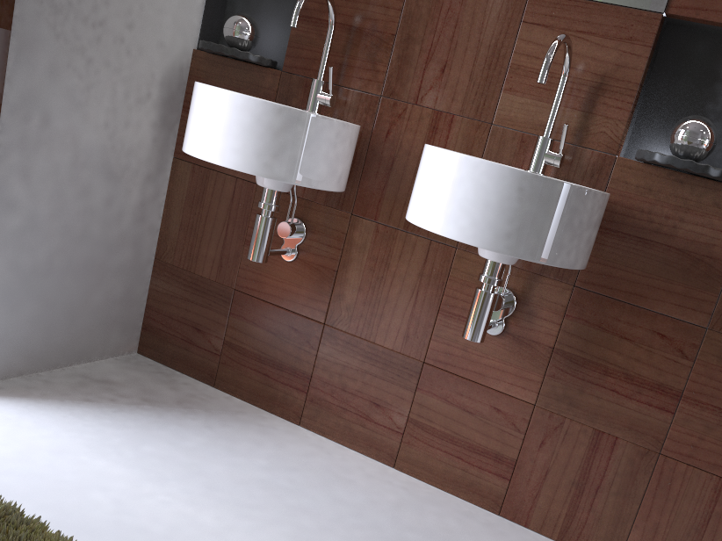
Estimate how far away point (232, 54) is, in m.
2.197
